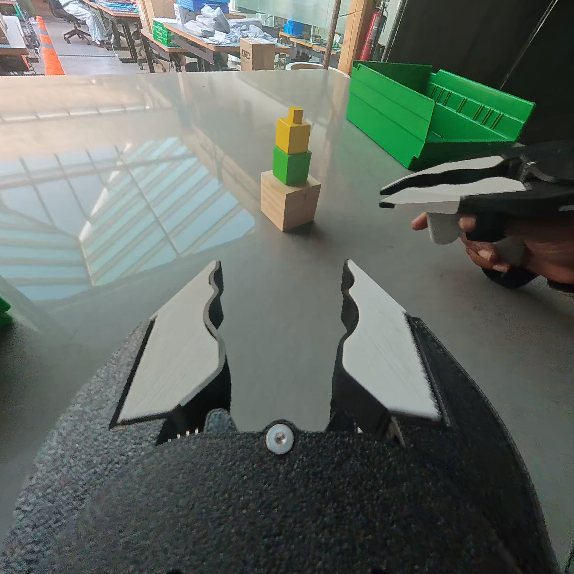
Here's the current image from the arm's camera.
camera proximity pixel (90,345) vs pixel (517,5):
Pixel (90,345).
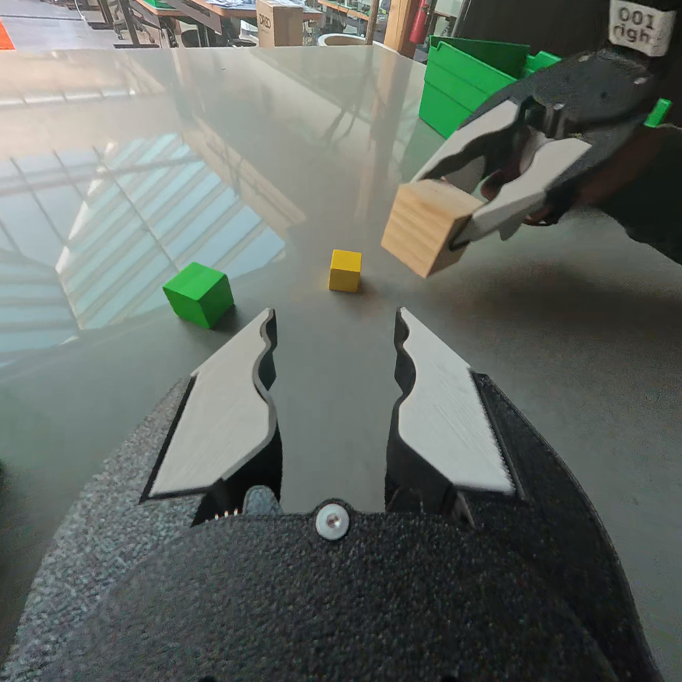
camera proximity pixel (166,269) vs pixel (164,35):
Pixel (166,269).
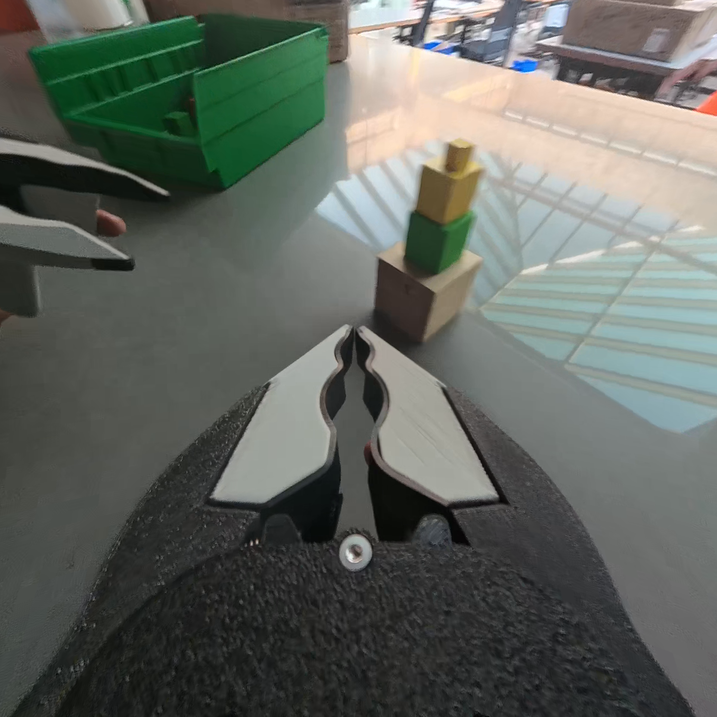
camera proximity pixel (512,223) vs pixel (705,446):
Pixel (705,446).
